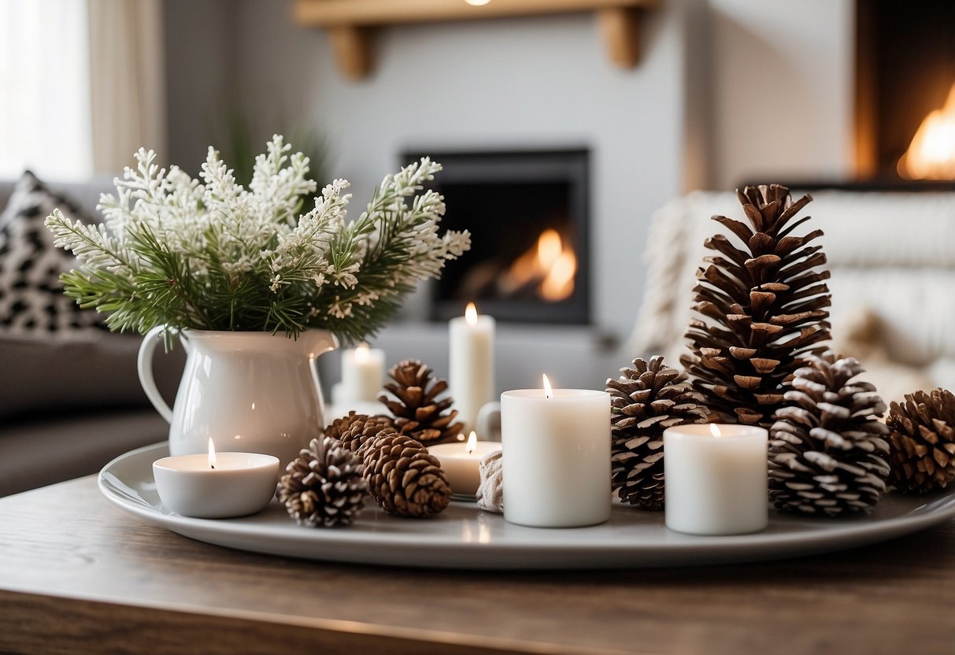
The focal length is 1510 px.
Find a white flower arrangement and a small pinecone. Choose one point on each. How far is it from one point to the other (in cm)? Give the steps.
White flower arrangement: at (255, 249), depth ≈ 112.7 cm
Small pinecone: at (828, 441), depth ≈ 99.6 cm
Offset across the image ≈ 41.9 cm
Depth offset = 112.7 - 99.6 = 13.1 cm
Distance = sqrt(offset across the image^2 + depth offset^2) = sqrt(41.9^2 + 13.1^2) = 43.9 cm
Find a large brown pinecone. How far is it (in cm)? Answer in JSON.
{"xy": [756, 308], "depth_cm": 109.6}
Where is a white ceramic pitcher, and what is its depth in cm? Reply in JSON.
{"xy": [242, 390], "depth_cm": 114.6}
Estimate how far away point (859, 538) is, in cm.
98.3
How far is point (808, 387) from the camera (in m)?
1.017
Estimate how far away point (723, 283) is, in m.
1.109
